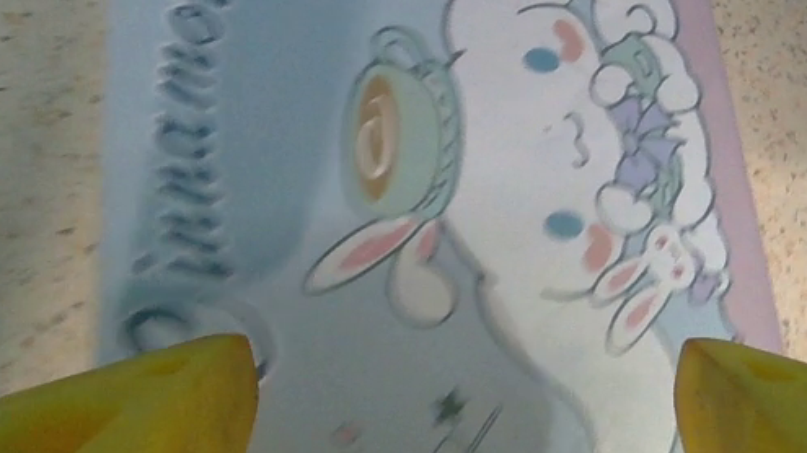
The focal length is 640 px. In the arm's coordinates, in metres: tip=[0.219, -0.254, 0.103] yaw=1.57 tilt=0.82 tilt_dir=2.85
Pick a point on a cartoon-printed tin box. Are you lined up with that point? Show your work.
Cartoon-printed tin box: pixel (424, 152)
Spot straight below the gripper: (430, 366)
Offset right in the picture ≈ -0.002 m
Offset up in the picture ≈ 0.038 m
Picture right, in the arm's axes = (cos(yaw), sin(yaw)) = (cos(1.57), sin(1.57)) = (0.001, 1.000)
Picture up, in the arm's axes = (-sin(yaw), cos(yaw)) = (-1.000, 0.001)
Move = offset right × picture right + offset up × picture up = -0.002 × (0.001, 1.000) + 0.038 × (-1.000, 0.001) = (-0.038, -0.002) m
Goal = tip + move = (0.219, -0.254) + (-0.038, -0.002) = (0.181, -0.256) m
Length of the move = √((-0.038)² + (-0.002)²) = 0.038 m
Lined up (within 0.02 m)? 0.038 ≥ 0.02, so no
